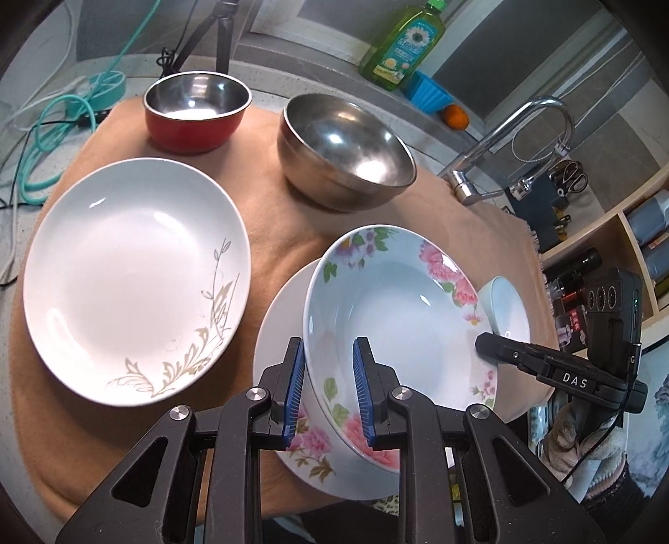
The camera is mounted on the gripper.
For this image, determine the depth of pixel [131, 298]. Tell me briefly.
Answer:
Approximately 5.4 inches.
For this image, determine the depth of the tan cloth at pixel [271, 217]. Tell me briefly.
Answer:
Approximately 8.6 inches.
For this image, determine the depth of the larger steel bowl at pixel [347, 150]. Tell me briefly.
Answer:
Approximately 10.4 inches.
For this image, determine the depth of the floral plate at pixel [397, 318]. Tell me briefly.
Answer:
Approximately 7.3 inches.
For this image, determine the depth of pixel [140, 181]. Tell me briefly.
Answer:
Approximately 6.0 inches.
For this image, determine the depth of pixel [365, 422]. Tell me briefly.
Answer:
Approximately 3.0 inches.
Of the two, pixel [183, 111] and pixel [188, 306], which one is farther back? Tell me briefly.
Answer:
I think pixel [183, 111].
